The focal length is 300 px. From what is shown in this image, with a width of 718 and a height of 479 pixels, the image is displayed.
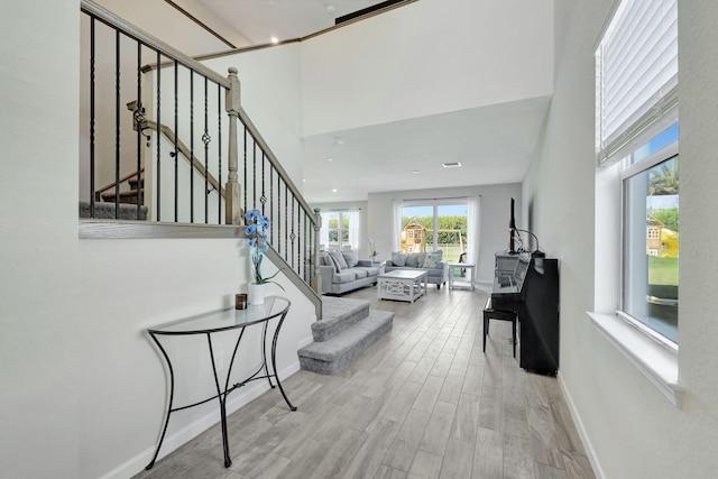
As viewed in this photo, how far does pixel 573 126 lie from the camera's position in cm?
203

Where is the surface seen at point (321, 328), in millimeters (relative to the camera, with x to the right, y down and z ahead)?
(-370, 873, 3000)

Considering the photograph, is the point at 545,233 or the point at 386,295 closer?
the point at 545,233

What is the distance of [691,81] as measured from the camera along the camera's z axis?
31.9 inches

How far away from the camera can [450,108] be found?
125 inches

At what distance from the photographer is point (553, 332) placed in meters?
2.64

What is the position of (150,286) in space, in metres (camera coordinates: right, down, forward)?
(-1.10, 0.25, 1.61)

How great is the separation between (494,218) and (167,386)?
7794 mm

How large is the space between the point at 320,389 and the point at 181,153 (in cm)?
249

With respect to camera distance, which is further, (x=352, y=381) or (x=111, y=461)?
(x=352, y=381)

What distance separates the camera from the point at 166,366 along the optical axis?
171cm

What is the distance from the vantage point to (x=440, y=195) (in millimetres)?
8523

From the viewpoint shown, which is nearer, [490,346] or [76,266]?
[76,266]

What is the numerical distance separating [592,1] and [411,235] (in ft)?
24.7

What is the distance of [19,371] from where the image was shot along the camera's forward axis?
1077 millimetres

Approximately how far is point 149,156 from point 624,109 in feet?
11.5

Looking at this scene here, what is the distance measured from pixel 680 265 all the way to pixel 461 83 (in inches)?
111

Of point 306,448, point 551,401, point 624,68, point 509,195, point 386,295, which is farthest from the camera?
point 509,195

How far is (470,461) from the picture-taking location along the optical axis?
1.67 m

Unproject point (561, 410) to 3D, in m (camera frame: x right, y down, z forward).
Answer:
(1.44, 1.21, 2.17)

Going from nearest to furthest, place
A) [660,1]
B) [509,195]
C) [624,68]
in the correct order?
[660,1] → [624,68] → [509,195]

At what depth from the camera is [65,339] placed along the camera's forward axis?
119cm

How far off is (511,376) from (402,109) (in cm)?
289
